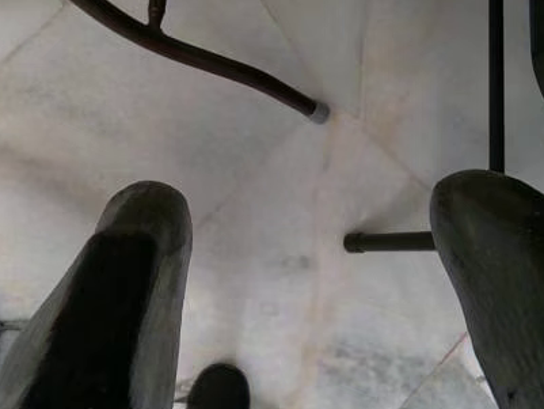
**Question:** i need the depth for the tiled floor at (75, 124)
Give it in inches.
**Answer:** 25.7 in.

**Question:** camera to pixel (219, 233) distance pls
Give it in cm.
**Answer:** 65.6 cm.

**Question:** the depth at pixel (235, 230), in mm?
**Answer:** 658 mm.

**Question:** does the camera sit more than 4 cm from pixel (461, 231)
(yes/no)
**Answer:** Yes.

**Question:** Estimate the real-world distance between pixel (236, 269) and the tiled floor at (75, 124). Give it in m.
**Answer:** 0.264 m.

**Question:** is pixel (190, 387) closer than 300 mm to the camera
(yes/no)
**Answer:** No.

